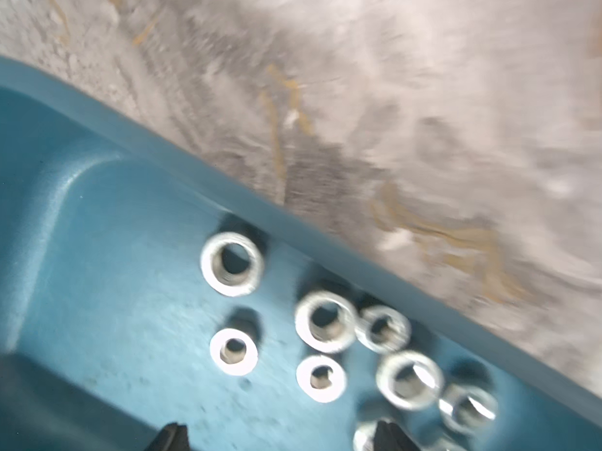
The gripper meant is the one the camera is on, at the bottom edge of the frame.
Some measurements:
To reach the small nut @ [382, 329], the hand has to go right.
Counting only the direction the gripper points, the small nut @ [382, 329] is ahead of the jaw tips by 50 mm.
